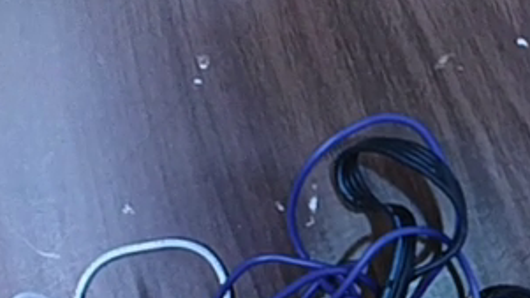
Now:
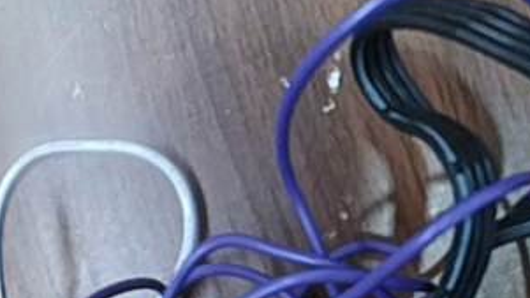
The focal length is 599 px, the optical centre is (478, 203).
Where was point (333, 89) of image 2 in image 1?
[313, 209]
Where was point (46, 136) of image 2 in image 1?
[108, 244]
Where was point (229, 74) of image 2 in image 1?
[240, 200]
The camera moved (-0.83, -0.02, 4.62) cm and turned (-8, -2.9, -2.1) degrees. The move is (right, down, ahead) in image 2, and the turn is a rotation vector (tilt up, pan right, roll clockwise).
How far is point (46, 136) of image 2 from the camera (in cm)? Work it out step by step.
In image 1: (108, 244)
Lens distortion: too large to triangulate
Estimated depth ≈ 9.1 cm
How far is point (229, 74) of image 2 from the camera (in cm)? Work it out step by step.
In image 1: (240, 200)
Lens distortion: too large to triangulate
Estimated depth ≈ 9.9 cm
